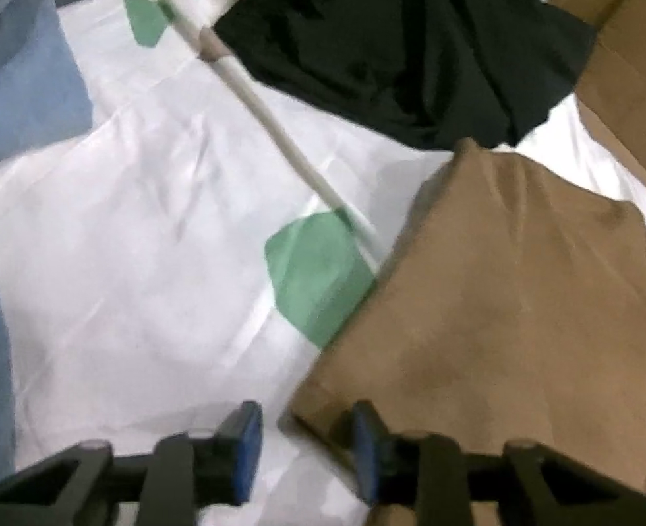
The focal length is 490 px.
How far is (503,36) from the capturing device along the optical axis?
291mm

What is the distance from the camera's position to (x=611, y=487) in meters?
0.067

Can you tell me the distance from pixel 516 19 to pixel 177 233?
27.3 cm

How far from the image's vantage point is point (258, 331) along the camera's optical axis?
0.188 m

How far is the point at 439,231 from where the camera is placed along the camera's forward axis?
21.6cm

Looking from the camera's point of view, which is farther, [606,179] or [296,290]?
[606,179]

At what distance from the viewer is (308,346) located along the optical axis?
193 millimetres

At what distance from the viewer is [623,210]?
346mm

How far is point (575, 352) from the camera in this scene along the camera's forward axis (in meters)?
0.261

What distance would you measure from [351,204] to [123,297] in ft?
0.380

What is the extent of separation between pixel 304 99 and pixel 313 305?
122 mm

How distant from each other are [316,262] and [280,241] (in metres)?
0.018

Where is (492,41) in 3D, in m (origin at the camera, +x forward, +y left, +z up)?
(0.287, -0.113, 0.146)

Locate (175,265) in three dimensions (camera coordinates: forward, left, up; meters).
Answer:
(0.188, 0.058, -0.001)

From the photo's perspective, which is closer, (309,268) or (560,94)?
(309,268)

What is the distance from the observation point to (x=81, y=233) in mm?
179

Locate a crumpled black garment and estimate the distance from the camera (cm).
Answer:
(409,30), 28.1 cm

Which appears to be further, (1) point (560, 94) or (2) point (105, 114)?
(1) point (560, 94)
